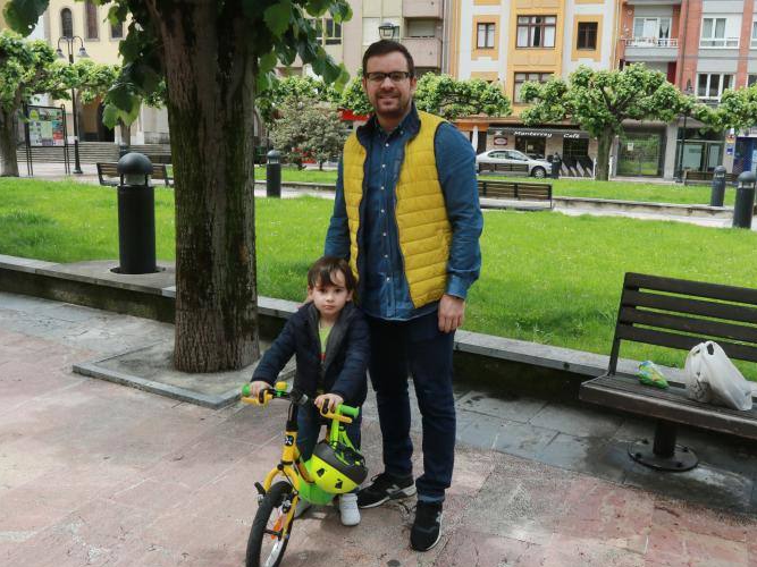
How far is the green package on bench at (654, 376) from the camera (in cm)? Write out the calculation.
Opposite edges: (637, 376), (665, 376)
Real size ~ 14.9 cm
Size in pixels = 665 - 637 = 28 px
Focal length ~ 770 px
Depth = focal length * real size / size in pixels = 770 * 14.9 / 28 = 409.8 cm
